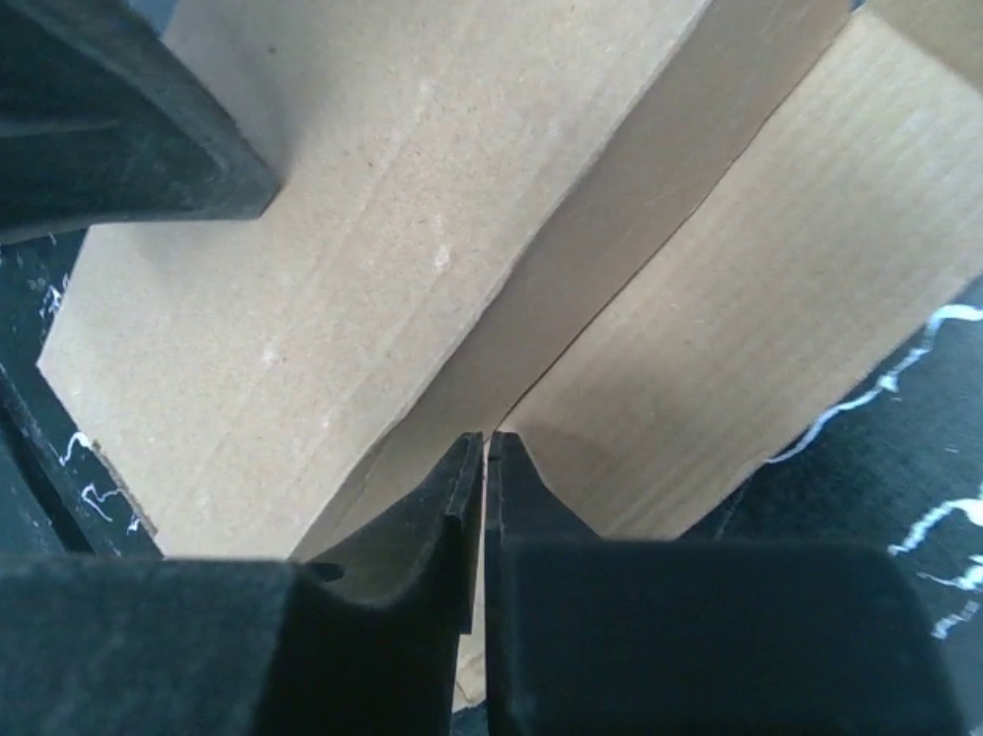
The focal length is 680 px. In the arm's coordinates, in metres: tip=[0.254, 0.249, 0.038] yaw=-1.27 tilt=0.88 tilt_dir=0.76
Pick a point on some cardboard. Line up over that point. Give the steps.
Cardboard: at (500, 157)
Spot straight below the gripper: (529, 429)
Offset right in the image ~ 0.022 m (measured in the arm's xy plane; from this camera angle, the point appears left of the landing spot)
Offset up in the image ~ 0.055 m
Image right, in the arm's axes = (cos(yaw), sin(yaw)) = (cos(-1.27), sin(-1.27)) = (0.296, -0.955)
Image up, in the arm's axes = (-sin(yaw), cos(yaw)) = (0.955, 0.296)
Move = offset right * image right + offset up * image up = 0.022 * (0.296, -0.955) + 0.055 * (0.955, 0.296) = (0.059, -0.005) m
Goal = tip + move = (0.254, 0.249) + (0.059, -0.005) = (0.313, 0.244) m
Length of the move = sqrt(0.059**2 + (-0.005)**2) = 0.059 m
Lined up already (within 0.02 m)? 0.059 >= 0.02, so no
